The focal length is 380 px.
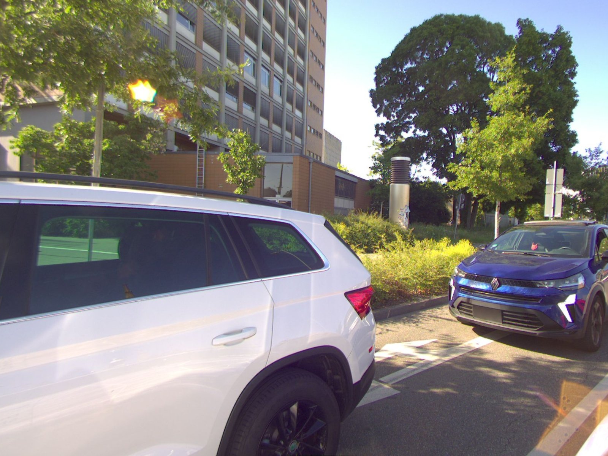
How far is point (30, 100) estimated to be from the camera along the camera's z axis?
13.5 ft

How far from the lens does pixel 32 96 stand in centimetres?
419

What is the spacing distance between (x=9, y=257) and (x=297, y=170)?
2186 cm

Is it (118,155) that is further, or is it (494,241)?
(118,155)

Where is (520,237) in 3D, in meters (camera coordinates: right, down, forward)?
(3.89, 0.16, 6.62)

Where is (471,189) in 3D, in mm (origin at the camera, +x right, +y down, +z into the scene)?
(5248, -1156, 11604)

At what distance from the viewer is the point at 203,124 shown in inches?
178

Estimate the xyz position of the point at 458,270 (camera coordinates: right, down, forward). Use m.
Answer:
(2.24, 0.59, 5.38)

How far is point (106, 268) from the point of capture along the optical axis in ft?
9.33

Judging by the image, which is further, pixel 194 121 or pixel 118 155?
pixel 118 155

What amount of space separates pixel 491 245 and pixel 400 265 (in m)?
1.93

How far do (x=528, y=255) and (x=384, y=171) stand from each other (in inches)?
694

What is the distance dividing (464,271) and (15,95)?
574 cm

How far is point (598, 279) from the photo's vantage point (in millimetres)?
4404

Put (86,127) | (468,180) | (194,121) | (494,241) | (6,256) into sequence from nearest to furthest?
(6,256), (194,121), (494,241), (468,180), (86,127)

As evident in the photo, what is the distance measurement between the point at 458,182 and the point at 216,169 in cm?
1659

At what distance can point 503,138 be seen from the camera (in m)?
11.0

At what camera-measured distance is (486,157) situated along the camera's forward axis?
1039cm

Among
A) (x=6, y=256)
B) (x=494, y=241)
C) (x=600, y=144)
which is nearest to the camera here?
(x=6, y=256)

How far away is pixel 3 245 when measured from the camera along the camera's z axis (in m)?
1.40

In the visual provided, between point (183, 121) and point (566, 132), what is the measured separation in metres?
30.8

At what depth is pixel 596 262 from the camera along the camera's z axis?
472cm

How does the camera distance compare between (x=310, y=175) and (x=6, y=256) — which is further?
(x=310, y=175)
